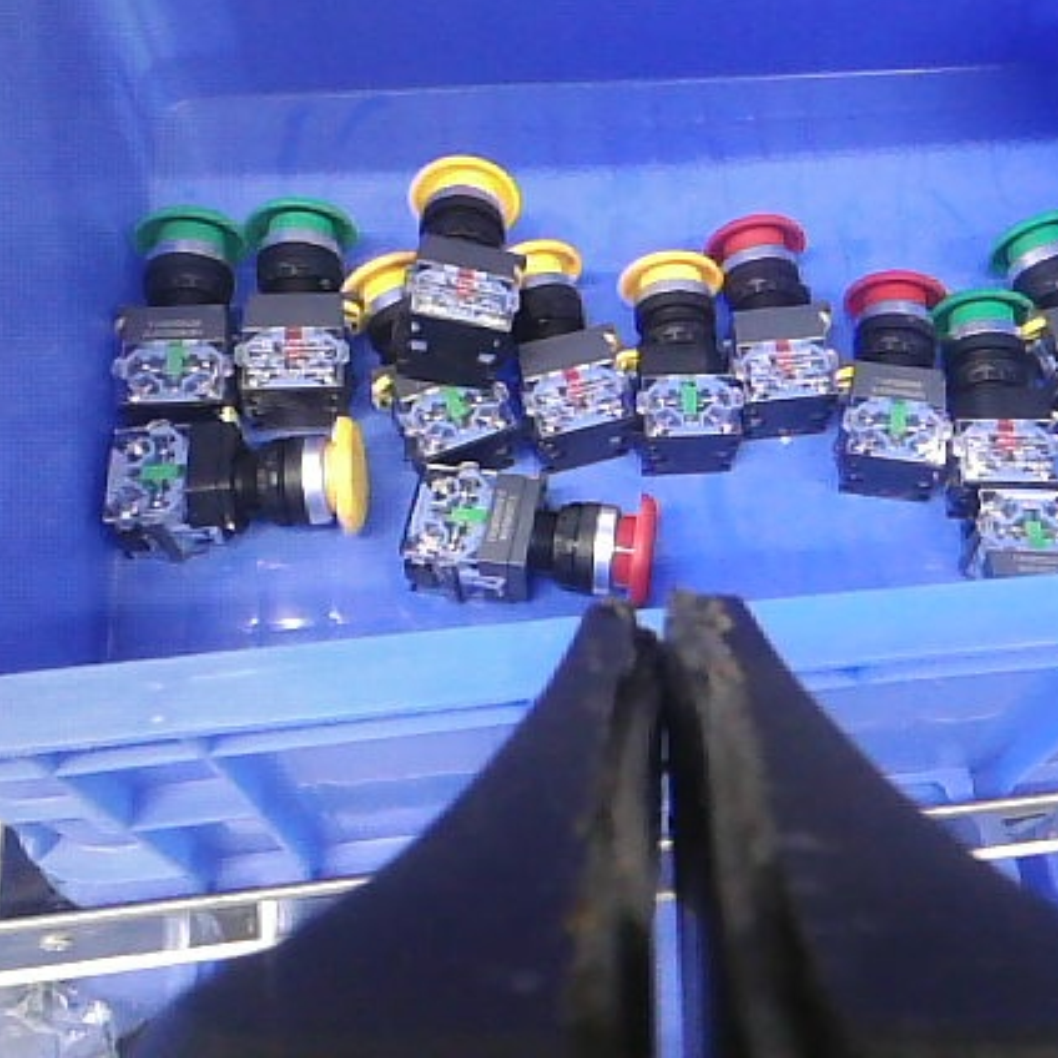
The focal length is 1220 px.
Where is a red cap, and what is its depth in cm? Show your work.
Pixel: (759, 228)
Edges: (706, 242), (802, 230)
Apparent span = √((802 − 706)² + (242 − 230)²) = 97 px
True span ≈ 3.6 cm
Depth = focal length × true span / apparent span = 1220 × 3.6 / 97 = 45.3 cm
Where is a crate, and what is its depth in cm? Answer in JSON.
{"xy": [909, 58], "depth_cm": 53.2}
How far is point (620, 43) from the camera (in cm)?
50.4
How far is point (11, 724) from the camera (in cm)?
21.5
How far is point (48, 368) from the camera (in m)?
0.35
